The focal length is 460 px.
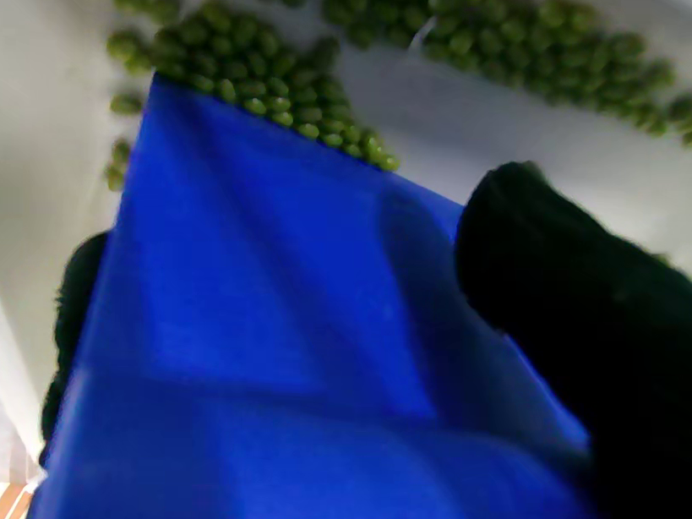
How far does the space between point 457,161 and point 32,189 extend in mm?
114

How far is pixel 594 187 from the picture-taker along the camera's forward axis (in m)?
0.14

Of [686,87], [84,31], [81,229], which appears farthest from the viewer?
[81,229]

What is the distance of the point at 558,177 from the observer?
0.13 m

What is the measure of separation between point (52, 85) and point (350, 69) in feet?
0.21

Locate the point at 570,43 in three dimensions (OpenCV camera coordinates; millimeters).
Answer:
(47, -45, 101)

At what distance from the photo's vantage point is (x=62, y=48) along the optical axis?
9.2 cm

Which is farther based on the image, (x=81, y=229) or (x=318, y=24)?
(x=81, y=229)

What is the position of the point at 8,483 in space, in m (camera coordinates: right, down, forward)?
(-0.323, 0.213, 0.409)

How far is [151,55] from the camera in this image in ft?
0.31

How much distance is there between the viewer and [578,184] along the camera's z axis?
0.14 m

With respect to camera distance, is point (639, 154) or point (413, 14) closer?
point (413, 14)

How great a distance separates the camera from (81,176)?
0.387 feet

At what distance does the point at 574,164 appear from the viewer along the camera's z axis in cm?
12.9

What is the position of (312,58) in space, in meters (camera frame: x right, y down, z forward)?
(-0.007, -0.042, 0.099)

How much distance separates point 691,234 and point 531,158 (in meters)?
0.07

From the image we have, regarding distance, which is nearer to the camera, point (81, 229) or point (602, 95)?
point (602, 95)

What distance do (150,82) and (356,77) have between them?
4.5 cm

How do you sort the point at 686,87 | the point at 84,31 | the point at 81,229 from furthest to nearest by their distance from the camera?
1. the point at 81,229
2. the point at 686,87
3. the point at 84,31

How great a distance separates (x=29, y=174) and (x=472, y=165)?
0.384ft

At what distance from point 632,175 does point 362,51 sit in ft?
0.28

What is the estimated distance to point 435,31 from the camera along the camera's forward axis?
0.10 meters

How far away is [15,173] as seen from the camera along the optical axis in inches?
4.53
